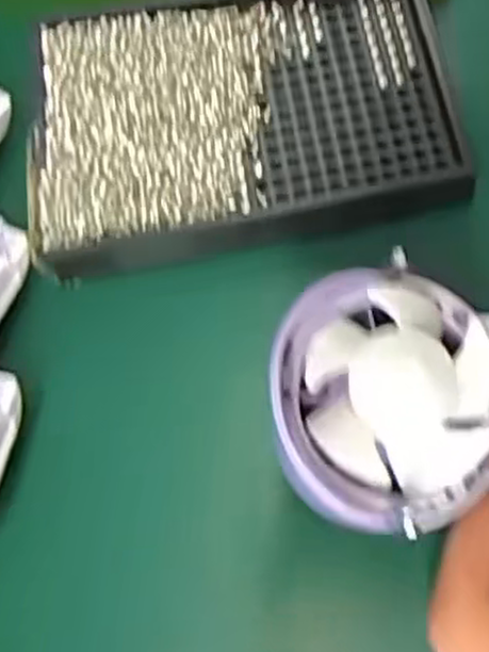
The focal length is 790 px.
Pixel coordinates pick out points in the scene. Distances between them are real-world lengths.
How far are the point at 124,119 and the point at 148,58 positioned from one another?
2.5 cm

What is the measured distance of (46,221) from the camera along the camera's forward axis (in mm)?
252

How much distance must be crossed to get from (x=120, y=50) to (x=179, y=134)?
3.8 cm

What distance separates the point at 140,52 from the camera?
265mm

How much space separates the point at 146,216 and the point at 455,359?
0.349ft

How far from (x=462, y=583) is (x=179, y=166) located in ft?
0.475

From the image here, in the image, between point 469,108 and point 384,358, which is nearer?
point 384,358

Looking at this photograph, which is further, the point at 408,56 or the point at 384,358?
the point at 408,56

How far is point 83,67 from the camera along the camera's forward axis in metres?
0.263

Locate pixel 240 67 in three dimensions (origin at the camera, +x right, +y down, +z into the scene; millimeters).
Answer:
(-2, -89, 265)

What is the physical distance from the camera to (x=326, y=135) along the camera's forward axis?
0.256 meters

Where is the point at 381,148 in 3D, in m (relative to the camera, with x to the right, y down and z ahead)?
(0.045, -0.058, 0.253)

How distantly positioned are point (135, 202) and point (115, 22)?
6.9 centimetres

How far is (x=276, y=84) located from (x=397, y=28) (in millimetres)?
49

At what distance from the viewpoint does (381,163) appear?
0.824ft

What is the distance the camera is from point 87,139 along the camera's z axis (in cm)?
25.5

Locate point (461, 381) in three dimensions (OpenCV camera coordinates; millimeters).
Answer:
(55, 14, 199)

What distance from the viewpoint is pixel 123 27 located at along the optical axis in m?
0.268

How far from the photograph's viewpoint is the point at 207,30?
26.8cm

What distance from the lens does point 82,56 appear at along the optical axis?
0.867 ft
